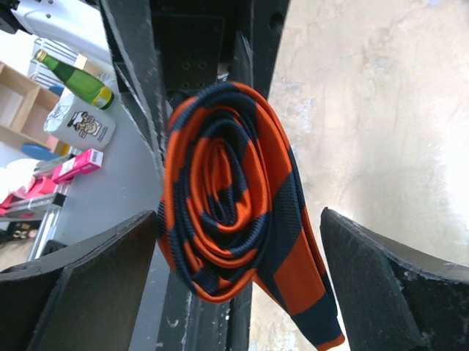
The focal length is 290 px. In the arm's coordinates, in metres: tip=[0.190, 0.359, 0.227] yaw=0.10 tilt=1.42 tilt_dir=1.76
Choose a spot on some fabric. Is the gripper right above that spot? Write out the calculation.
Fabric: at (233, 219)
Going straight down, the gripper lands at: (237, 214)
Error right in the picture ≈ 0.008 m
Error up in the picture ≈ -0.011 m
Picture right, in the arm's axes = (cos(yaw), sin(yaw)) = (cos(0.10), sin(0.10)) = (0.995, 0.100)
Picture up, in the arm's axes = (-sin(yaw), cos(yaw)) = (-0.100, 0.995)
Move = error right × picture right + error up × picture up = 0.008 × (0.995, 0.100) + (-0.011) × (-0.100, 0.995) = (0.009, -0.010) m
Target = tip + move = (0.190, 0.359) + (0.009, -0.010) = (0.199, 0.349) m
Length of the move = √(0.009² + (-0.010)²) = 0.013 m
Lined up (within 0.02 m)? 0.013 < 0.02, so yes
